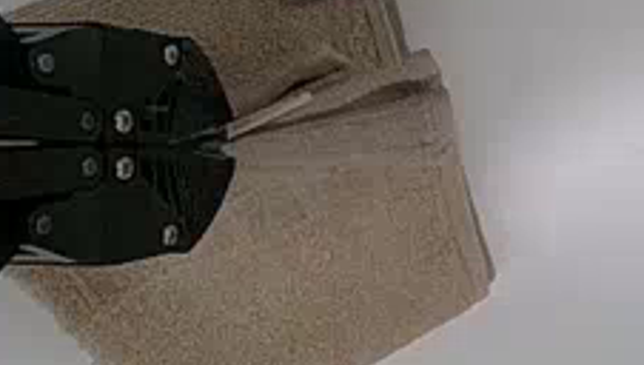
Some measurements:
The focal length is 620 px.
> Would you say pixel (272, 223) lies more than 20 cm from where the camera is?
Yes
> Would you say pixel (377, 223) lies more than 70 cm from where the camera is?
No
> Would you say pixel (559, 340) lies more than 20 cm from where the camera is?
Yes
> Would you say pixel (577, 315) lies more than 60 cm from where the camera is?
No
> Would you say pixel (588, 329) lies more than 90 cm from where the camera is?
No
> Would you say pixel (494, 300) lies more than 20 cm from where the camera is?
Yes
